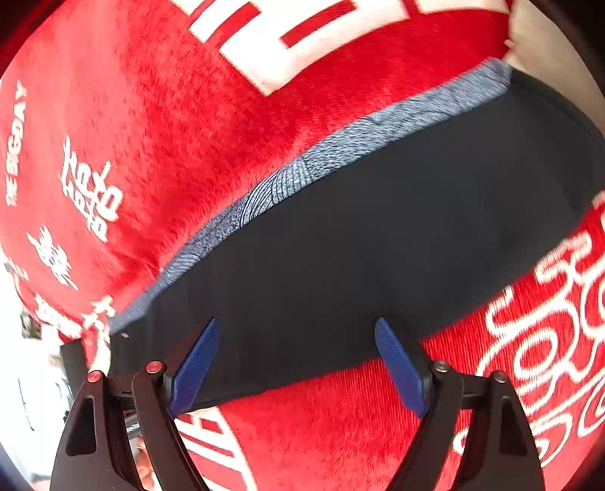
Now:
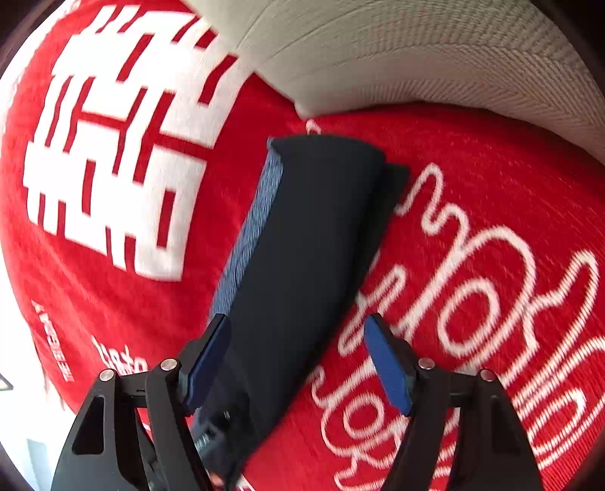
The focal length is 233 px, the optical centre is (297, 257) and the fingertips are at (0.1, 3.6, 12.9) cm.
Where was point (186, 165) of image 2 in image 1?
[391, 1]
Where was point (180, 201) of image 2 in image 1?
[352, 20]
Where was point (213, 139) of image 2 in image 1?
[432, 9]
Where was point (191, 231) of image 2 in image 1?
[332, 54]
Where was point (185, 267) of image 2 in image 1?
[289, 84]
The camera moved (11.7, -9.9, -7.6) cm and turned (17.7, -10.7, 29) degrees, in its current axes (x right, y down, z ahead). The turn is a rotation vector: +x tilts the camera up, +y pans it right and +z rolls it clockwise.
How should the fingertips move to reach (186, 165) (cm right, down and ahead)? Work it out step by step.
Match in image 1: (391, 1)
Lens distortion: significant, but it mostly cancels in the depth
With the camera's turn undone = (391, 1) rotated by (-17.7, 10.7, -29) degrees = (317, 97)
Shift in x = 317 - 186 = 131 px
Pixels from centre = 317 - 297 = 20 px
Depth = (focal length × move right - pixels from centre × move ahead) / shift = (233 × 11.7 - 20 × (-7.6)) / 131 = (2726.1 - (-152)) / 131 = 2878.1 / 131 = 22.0 cm
Right of the camera ≈ -12.2 cm
Down from the camera ≈ -10.1 cm
Offset = (right, down, depth) - fingertips = (-12.2, -10.1, 22.0) - (0.1, 3.6, 12.9) = (-12.3, -13.7, 9.1) cm
Is that point where the fingertips would close? no
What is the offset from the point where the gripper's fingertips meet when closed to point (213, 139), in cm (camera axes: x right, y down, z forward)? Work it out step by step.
Match in image 1: (432, 9)
Lens distortion: significant, but it mostly cancels in the depth
With the camera's turn undone = (432, 9) rotated by (-17.7, 10.7, -29) degrees = (349, 82)
Shift in x = 349 - 213 = 136 px
Pixels from centre = 349 - 297 = 52 px
Depth = (focal length × move right - pixels from centre × move ahead) / shift = (233 × 11.7 - 52 × (-7.6)) / 136 = (2726.1 - (-395.2)) / 136 = 3121.3 / 136 = 23.0 cm
Right of the camera ≈ -9.6 cm
Down from the camera ≈ -13.7 cm
Offset = (right, down, depth) - fingertips = (-9.6, -13.7, 23.0) - (0.1, 3.6, 12.9) = (-9.7, -17.3, 10.1) cm
Is that point where the fingertips would close? no
